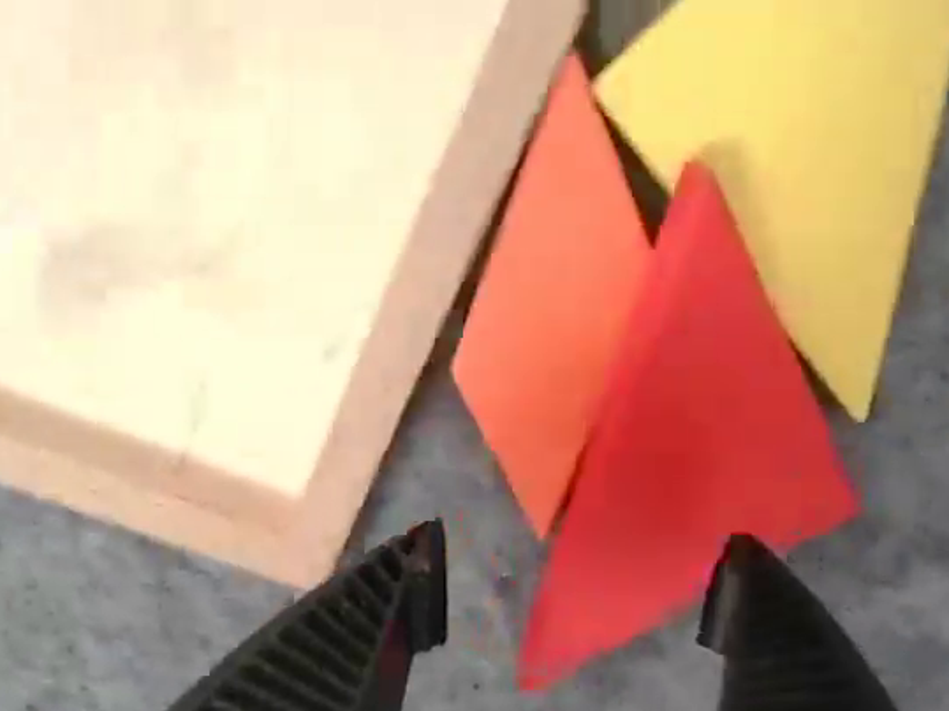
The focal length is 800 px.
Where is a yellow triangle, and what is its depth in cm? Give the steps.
Position in the image: (807, 159)
Endpoints: (625, 139), (916, 211)
Size in the image = sqrt((916 - 625)^2 + (211 - 139)^2) = 300 px
Physical size: about 4.4 cm
Distance from the camera = focal length * physical size / size in the image = 800 * 4.4 / 300 = 11.7 cm
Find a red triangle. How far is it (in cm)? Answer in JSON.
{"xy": [701, 440], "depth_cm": 12.6}
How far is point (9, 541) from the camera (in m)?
0.14
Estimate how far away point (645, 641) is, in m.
0.15
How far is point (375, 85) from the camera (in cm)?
11.3
